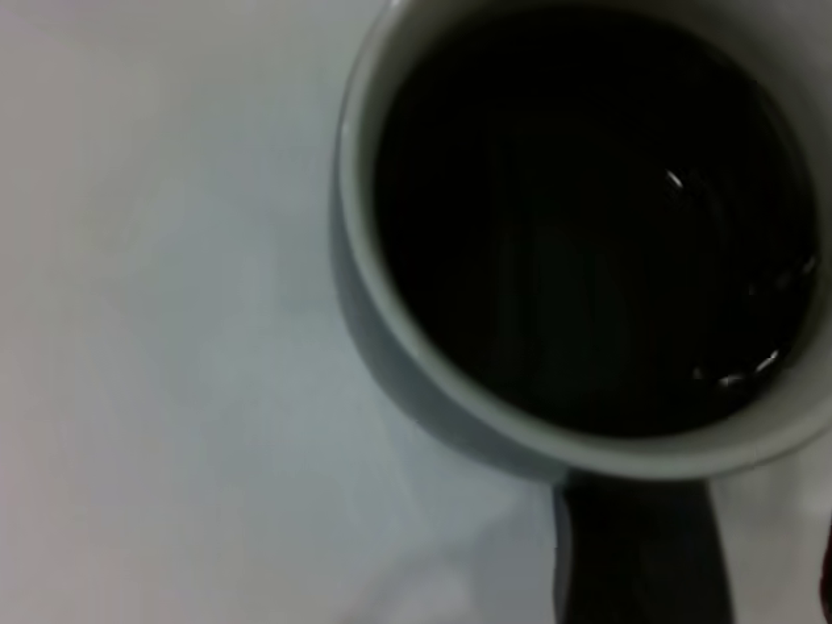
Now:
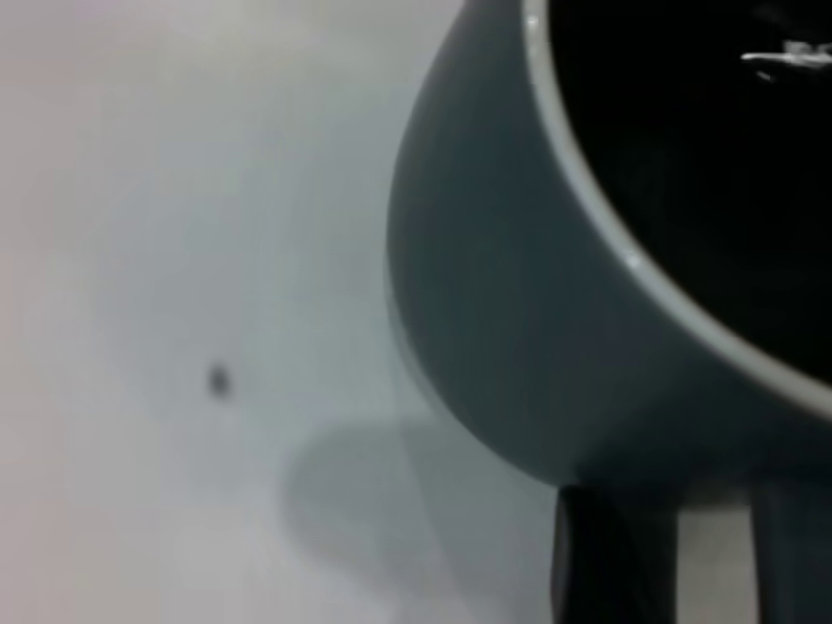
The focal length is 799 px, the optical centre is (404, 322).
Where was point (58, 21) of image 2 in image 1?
out of view
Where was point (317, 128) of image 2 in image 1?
out of view
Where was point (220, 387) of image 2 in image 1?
out of view
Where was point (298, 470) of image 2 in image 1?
out of view
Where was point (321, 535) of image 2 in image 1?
out of view
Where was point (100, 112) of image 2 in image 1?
out of view
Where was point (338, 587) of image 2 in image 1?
out of view
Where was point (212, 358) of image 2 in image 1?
out of view
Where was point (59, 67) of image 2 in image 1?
out of view
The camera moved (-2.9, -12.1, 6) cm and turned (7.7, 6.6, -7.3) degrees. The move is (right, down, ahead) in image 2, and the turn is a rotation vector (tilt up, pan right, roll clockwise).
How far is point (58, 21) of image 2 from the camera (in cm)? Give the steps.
In image 1: out of view, so can't triangulate
Estimated depth ≈ 18.0 cm
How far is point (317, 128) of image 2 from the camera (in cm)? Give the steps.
In image 1: out of view, so can't triangulate
Estimated depth ≈ 18.4 cm
